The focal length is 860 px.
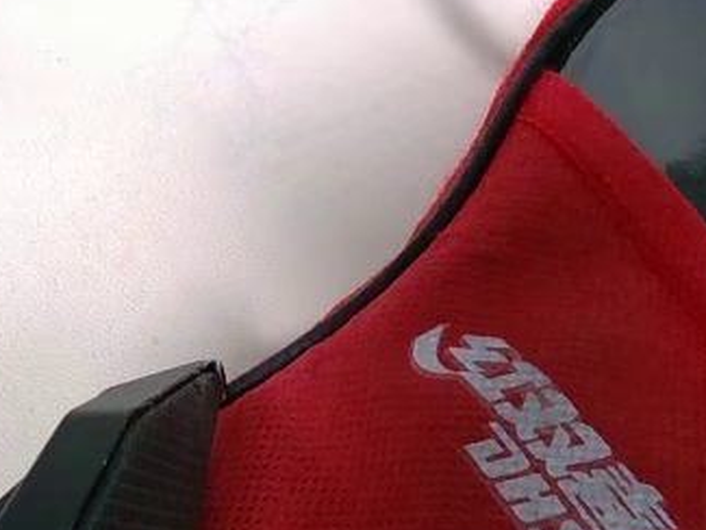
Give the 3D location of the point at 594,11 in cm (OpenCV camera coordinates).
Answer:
(3.7, -3.9, 13.1)

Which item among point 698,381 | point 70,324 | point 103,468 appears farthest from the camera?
point 70,324

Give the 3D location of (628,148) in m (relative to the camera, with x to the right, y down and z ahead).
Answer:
(0.036, -0.015, 0.112)

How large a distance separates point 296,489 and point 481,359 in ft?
0.09

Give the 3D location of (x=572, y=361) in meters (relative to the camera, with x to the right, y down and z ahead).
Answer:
(0.026, 0.012, 0.100)

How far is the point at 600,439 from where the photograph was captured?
93mm

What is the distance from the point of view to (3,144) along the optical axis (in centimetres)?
15.6

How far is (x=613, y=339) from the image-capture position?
0.10 meters

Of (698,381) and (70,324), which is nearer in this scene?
(698,381)

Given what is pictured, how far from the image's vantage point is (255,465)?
0.315 feet

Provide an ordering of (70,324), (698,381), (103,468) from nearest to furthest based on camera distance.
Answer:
(103,468) < (698,381) < (70,324)

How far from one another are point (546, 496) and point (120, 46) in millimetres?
120

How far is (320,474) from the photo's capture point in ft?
0.31

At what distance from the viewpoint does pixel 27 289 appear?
5.54 inches

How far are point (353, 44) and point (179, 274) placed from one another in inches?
2.21

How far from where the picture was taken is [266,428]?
0.10 m

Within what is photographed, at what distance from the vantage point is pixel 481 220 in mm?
113

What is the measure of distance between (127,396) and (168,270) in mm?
56

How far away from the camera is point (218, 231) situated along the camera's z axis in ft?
0.47

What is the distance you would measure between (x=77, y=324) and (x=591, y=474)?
0.08 meters

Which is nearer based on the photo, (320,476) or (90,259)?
(320,476)
